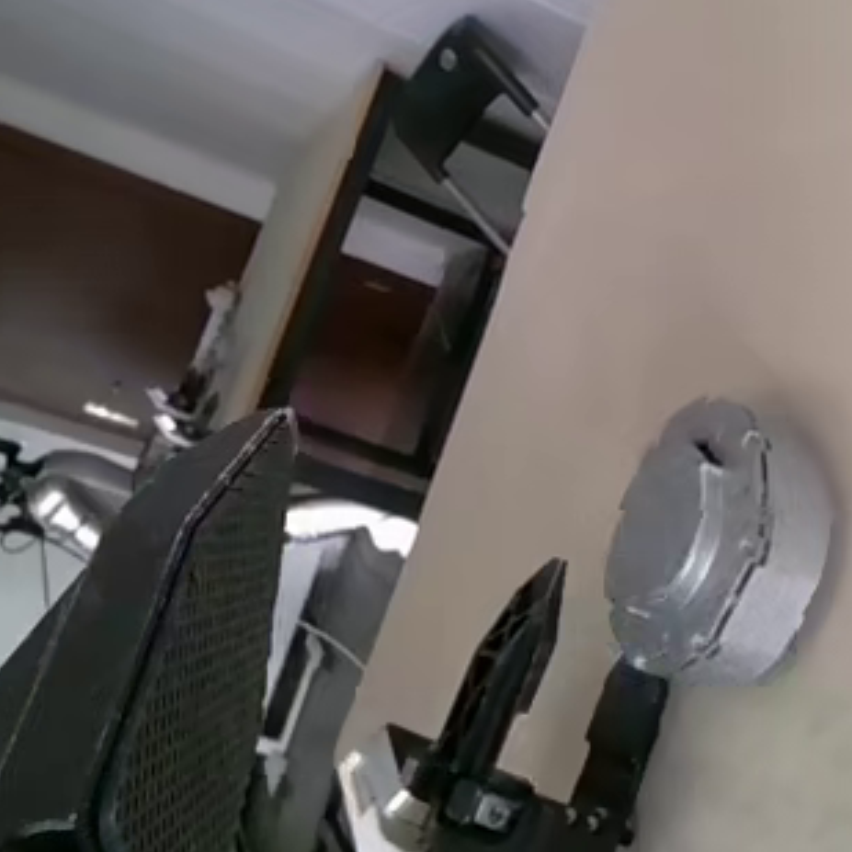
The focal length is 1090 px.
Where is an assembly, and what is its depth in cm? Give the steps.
Location: (712, 536)
Opposite edges: (677, 683), (761, 415)
Apparent size = sqrt((761 - 677)^2 + (683 - 415)^2) = 281 px
Actual size ≈ 9.6 cm
Distance from the camera = focal length * actual size / apparent size = 1090 * 9.6 / 281 = 37.2 cm
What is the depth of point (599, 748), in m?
0.40
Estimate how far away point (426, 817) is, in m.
0.36
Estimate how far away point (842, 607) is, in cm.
34.7
